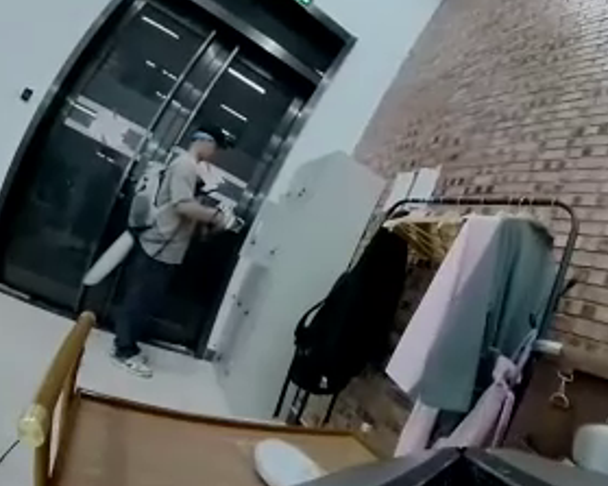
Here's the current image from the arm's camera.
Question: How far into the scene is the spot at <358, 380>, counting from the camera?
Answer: approximately 5.5 feet

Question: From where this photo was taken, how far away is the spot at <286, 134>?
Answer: approximately 10.6 feet

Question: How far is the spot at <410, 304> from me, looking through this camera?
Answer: approximately 5.2 feet

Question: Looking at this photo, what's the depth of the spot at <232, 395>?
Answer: approximately 7.1 feet

